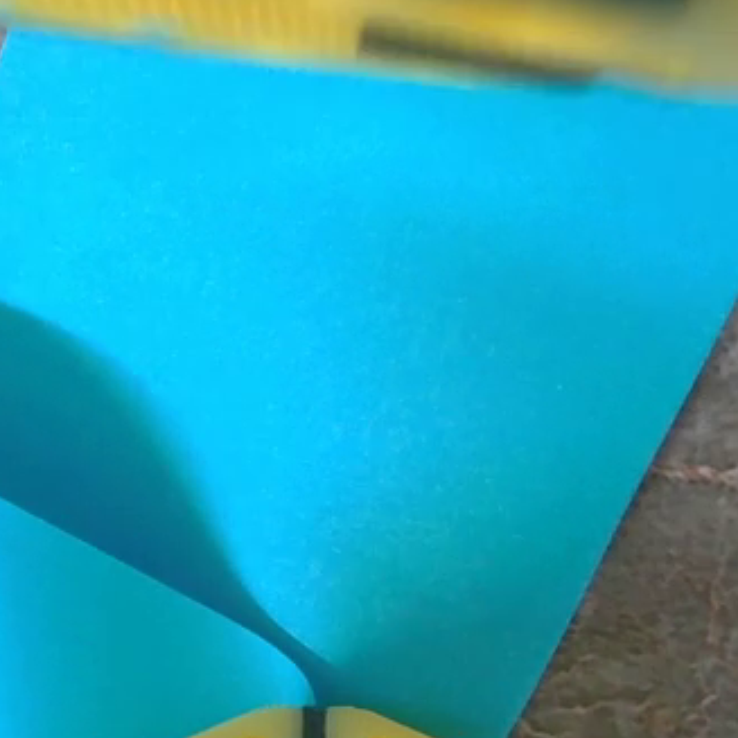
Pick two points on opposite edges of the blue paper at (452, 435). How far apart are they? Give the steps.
True span: about 6.8 cm
Opposite edges: (374, 80), (515, 719)
Apparent span = sqrt((515 - 374)^2 + (719 - 80)^2) = 654 px
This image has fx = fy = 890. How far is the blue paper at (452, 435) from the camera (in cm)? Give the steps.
Distance from the camera = focal length * true span / apparent span = 890 * 6.8 / 654 = 9.3 cm
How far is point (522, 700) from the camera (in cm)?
8.8
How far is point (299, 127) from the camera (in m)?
0.10
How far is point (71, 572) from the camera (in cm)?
10.5
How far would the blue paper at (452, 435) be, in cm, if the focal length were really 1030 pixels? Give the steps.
Distance from the camera = focal length * true span / apparent span = 1030 * 6.8 / 654 = 10.7 cm
